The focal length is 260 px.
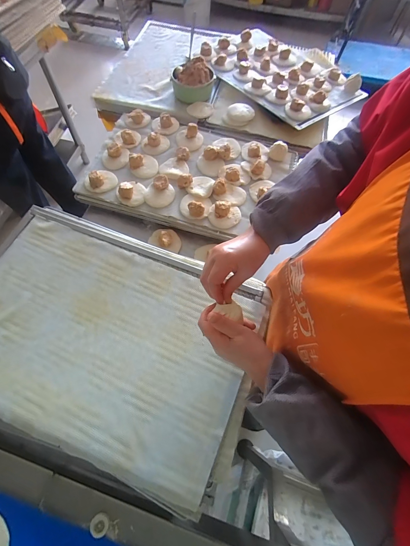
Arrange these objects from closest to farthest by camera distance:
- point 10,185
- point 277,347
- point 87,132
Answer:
point 277,347 → point 10,185 → point 87,132

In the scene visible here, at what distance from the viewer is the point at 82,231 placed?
0.61m

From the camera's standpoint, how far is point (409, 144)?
0.24m

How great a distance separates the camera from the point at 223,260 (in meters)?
0.37

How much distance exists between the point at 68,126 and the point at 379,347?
211.9cm

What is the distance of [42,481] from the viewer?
446 millimetres

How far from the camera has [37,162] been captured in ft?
4.08

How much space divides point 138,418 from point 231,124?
91.9 cm

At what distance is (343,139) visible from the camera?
1.276 ft

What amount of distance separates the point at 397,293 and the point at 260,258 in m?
0.21

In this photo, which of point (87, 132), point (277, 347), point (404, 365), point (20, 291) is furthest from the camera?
point (87, 132)

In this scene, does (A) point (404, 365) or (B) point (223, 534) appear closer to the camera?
(A) point (404, 365)

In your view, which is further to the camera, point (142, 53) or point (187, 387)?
point (142, 53)

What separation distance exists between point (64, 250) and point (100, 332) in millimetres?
227

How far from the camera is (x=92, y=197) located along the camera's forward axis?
74.0 centimetres

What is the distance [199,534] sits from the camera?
0.44m

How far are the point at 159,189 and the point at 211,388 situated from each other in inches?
21.79

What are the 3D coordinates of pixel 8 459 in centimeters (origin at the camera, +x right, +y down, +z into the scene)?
(-36.9, 35.2, 45.7)

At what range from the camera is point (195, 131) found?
85.1cm

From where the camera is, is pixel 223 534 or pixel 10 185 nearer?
pixel 223 534

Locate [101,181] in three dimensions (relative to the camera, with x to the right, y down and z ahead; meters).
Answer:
(-0.303, -0.263, 0.742)

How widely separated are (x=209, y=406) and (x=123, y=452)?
6.45 inches

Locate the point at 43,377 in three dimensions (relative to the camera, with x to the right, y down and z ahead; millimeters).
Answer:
(-307, 199, 469)
